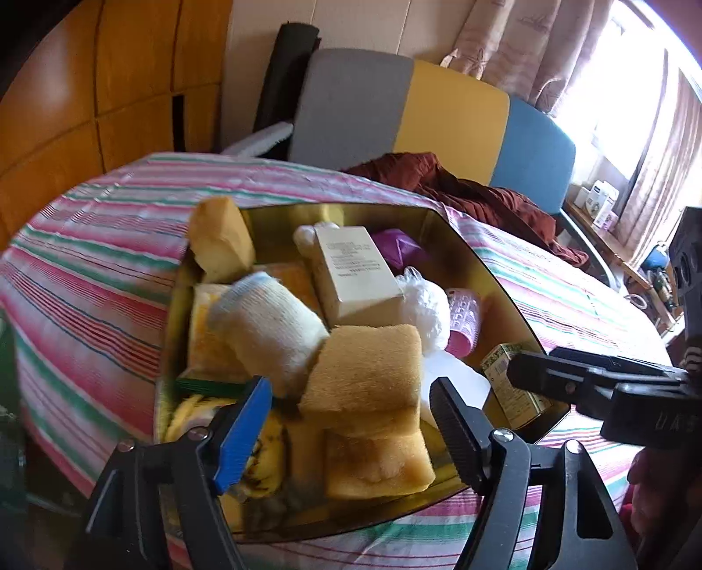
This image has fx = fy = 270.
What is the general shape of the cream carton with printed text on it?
The carton is a rectangular box.

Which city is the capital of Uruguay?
Montevideo

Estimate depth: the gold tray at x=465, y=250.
26.9 cm

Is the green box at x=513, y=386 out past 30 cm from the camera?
No

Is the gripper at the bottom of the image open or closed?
The gripper is open.

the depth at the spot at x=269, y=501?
12.6 cm

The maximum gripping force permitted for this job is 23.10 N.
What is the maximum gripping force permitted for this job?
The maximum permitted gripping force is 23.10 N.

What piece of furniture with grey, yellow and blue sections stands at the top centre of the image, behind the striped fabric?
A chair

